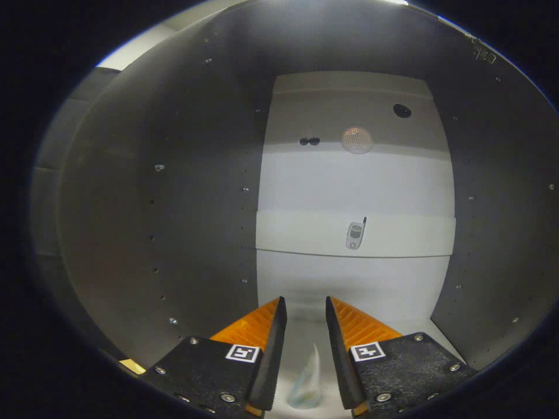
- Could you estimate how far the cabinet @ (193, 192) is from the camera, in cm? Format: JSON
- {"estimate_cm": 18.1}
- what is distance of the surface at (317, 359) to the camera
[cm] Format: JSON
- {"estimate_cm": 18.5}
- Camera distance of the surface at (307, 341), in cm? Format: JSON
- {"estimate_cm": 23.0}
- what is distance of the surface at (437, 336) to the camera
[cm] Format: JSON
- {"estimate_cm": 15.6}
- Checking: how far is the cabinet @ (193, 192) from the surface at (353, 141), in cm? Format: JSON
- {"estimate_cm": 25.7}
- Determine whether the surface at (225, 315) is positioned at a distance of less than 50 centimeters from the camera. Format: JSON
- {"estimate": true}
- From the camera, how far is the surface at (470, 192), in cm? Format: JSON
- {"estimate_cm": 17.2}
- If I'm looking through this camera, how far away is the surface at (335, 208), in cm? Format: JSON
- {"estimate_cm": 28.3}
